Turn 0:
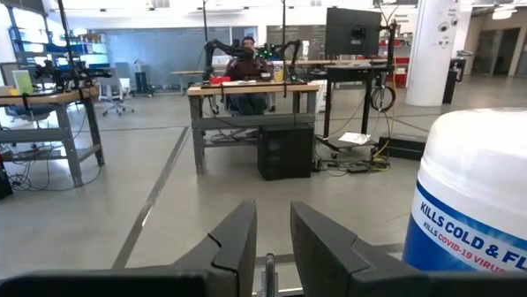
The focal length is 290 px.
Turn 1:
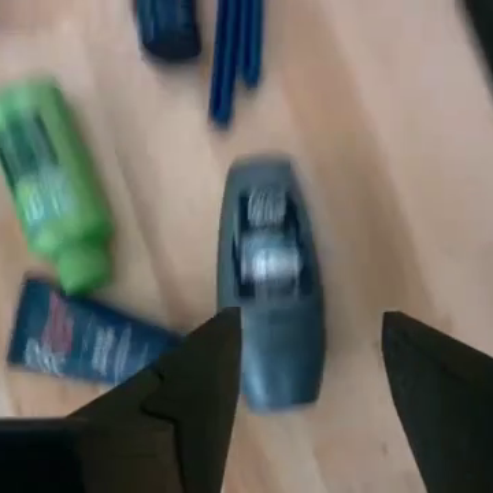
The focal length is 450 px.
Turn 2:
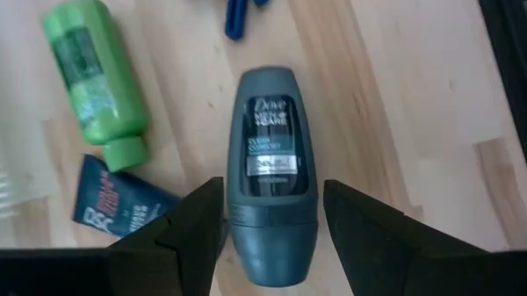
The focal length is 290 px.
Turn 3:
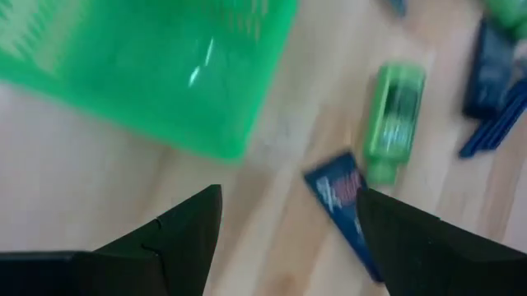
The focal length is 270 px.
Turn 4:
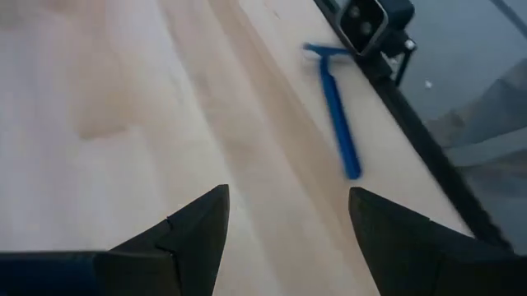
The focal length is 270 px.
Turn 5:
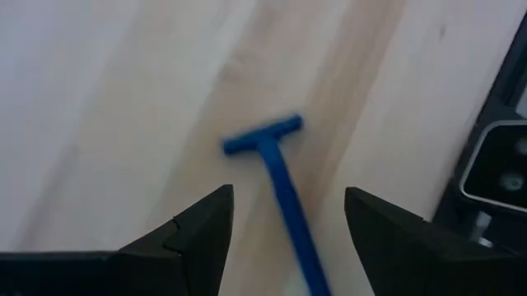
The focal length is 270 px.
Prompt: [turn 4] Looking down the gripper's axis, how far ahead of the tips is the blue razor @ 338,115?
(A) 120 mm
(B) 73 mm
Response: (A)

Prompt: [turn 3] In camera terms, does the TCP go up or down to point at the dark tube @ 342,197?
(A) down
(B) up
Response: (A)

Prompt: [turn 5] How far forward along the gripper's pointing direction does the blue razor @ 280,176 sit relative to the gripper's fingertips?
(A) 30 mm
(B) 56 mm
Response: (A)

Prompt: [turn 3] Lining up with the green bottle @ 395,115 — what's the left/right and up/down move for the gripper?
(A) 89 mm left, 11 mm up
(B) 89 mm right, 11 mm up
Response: (B)

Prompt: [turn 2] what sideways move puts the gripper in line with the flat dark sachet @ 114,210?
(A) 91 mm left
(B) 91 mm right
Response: (A)

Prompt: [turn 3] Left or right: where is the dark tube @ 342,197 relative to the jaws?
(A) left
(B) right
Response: (B)

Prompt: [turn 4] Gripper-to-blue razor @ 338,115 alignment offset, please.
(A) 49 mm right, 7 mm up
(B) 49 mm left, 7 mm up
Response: (A)

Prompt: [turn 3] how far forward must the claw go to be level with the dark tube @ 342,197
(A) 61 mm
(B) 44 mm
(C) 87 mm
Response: (C)

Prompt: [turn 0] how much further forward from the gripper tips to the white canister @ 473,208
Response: 12 mm.

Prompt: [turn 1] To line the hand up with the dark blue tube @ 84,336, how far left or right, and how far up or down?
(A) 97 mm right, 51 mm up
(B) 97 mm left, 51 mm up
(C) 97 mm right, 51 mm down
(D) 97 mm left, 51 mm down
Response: (D)

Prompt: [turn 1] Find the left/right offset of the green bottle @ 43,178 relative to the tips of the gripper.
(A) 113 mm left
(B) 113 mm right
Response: (A)

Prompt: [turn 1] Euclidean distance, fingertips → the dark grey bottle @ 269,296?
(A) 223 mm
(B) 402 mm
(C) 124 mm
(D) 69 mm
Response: (D)

